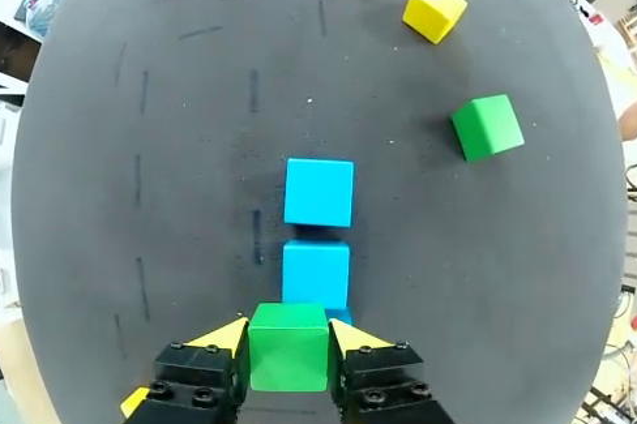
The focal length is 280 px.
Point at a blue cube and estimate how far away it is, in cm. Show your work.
Pixel: (320, 185)
Endpoints: (286, 190), (352, 194)
Apparent span = √((352 - 286)² + (194 - 190)²) = 66 px
Actual span ≈ 2.9 cm
Depth = focal length × actual span / apparent span = 280 × 2.9 / 66 = 12.3 cm
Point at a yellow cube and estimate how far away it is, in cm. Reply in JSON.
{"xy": [436, 7], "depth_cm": 10.9}
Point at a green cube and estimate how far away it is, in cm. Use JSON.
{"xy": [486, 124], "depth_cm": 10.9}
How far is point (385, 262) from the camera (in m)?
0.146
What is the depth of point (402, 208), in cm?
14.5
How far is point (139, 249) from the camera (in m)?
0.166
